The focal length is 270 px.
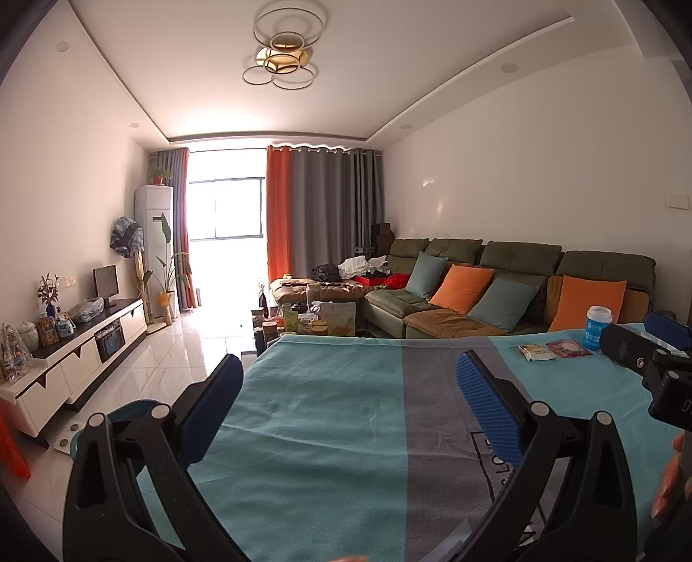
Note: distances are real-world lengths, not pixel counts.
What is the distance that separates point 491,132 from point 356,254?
7.886 ft

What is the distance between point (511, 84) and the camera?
1451 millimetres

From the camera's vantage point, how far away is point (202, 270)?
134.63 inches

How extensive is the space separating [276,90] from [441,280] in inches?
90.18

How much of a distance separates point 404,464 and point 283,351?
269mm

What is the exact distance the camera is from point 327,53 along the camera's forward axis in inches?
58.09

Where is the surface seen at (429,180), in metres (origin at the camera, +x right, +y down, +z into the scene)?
(0.922, -1.126, 2.802)

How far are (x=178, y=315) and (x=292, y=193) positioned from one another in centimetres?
225.1

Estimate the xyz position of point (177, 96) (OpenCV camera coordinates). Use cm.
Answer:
(-156.4, -167.8, 163.3)

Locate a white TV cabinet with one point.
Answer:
(73,359)

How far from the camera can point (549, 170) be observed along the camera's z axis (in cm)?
137.0

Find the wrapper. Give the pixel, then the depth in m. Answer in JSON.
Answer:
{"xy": [536, 351], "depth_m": 0.333}

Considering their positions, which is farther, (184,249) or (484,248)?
(184,249)

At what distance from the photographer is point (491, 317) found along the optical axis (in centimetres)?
143.5

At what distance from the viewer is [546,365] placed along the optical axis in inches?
11.76

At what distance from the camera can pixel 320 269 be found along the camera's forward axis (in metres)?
3.118

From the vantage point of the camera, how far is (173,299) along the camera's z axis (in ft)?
9.198

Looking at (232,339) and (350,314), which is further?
(232,339)

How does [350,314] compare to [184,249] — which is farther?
[184,249]
